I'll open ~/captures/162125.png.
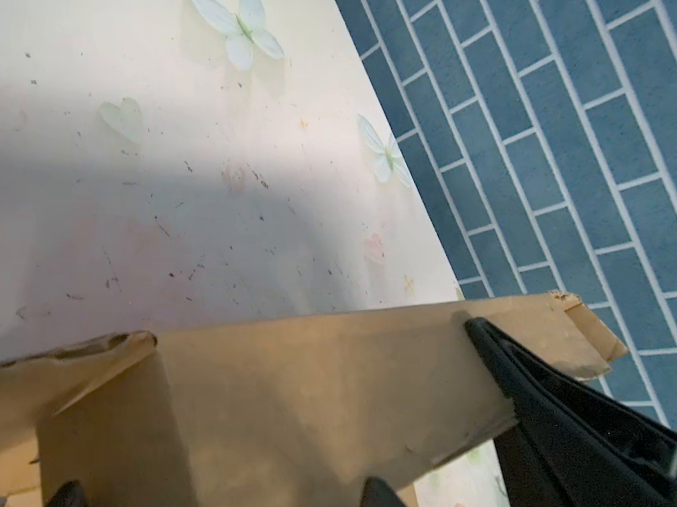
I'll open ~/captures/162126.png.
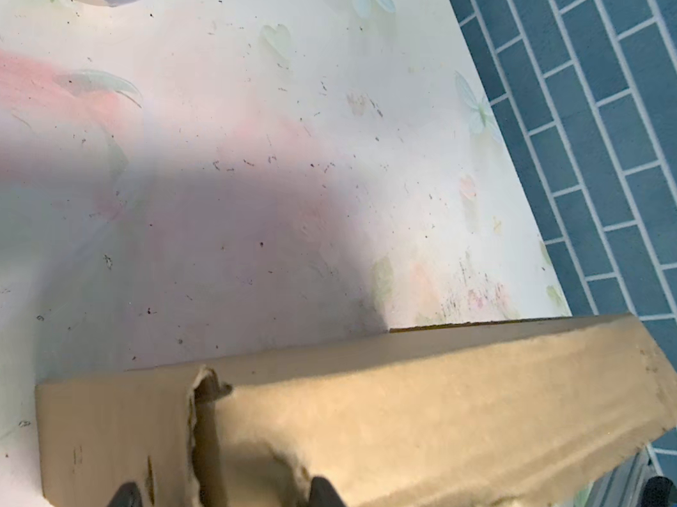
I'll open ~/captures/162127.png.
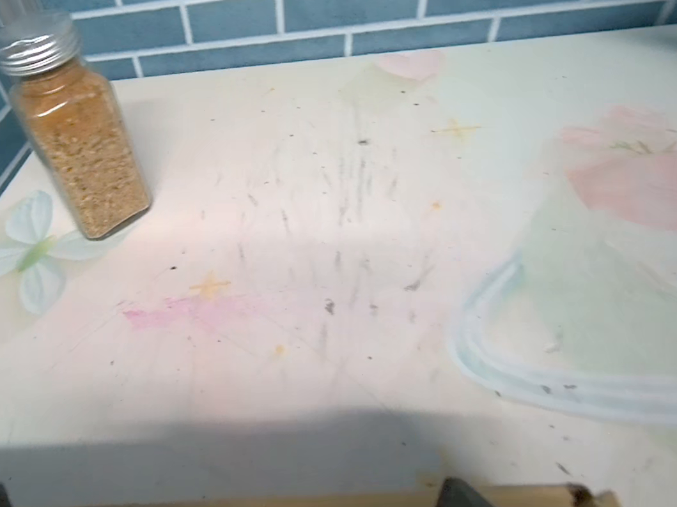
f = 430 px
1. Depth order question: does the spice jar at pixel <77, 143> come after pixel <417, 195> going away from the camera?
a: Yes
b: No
b: No
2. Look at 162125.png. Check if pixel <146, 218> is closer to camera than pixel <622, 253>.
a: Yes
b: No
a: Yes
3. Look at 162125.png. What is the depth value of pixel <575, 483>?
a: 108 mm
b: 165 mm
b: 165 mm
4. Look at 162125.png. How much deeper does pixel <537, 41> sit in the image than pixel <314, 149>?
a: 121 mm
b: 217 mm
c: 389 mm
a: 121 mm
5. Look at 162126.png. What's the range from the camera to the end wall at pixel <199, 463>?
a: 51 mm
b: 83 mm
b: 83 mm
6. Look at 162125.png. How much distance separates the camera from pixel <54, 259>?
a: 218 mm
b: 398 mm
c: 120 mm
a: 218 mm
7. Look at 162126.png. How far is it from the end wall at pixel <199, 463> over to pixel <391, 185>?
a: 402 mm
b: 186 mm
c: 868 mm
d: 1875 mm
a: 402 mm
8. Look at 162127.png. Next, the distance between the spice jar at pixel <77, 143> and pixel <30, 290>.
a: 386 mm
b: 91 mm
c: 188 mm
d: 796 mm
b: 91 mm
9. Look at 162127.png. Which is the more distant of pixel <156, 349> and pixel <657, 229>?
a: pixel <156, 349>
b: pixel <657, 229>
b: pixel <657, 229>
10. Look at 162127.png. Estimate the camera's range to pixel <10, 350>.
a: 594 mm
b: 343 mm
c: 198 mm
c: 198 mm
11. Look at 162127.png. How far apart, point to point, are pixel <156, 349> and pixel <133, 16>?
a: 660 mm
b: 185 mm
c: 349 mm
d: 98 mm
c: 349 mm
